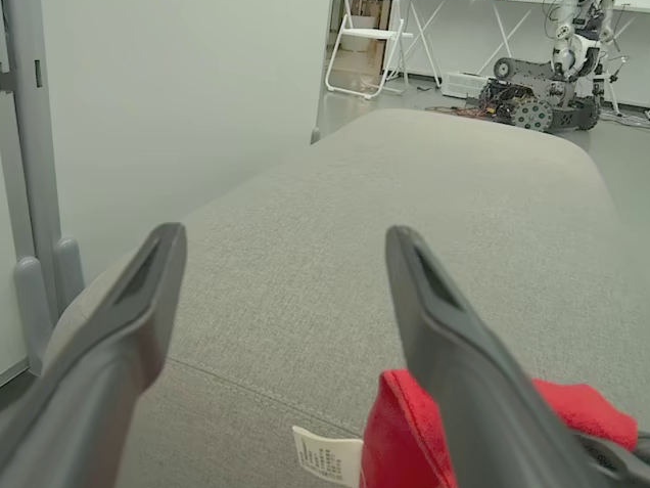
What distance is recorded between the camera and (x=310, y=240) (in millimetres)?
521

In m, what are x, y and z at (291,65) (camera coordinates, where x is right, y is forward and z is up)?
(-0.084, 1.269, 0.461)

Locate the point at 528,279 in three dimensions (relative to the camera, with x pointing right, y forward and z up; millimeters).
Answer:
(193, 502, -33)

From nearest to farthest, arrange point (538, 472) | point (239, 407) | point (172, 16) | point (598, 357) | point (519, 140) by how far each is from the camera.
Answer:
point (538, 472) → point (239, 407) → point (598, 357) → point (172, 16) → point (519, 140)

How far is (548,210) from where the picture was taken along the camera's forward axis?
26.87 inches

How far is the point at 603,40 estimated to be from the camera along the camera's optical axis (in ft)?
9.355

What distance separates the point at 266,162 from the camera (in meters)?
1.290

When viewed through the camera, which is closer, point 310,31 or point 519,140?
point 519,140

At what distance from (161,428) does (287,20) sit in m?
1.052

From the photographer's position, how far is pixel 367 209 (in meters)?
0.598

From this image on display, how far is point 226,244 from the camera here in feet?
1.650

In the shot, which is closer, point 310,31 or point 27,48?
point 27,48

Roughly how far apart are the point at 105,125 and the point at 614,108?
12.108 feet

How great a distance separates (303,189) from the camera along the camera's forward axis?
2.139ft

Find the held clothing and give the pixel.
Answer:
(403, 477)

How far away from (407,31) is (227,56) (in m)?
3.714

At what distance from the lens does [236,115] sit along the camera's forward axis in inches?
42.57

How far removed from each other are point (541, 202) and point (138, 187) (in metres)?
0.633

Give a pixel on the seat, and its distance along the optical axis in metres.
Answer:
[433, 200], 0.646 metres
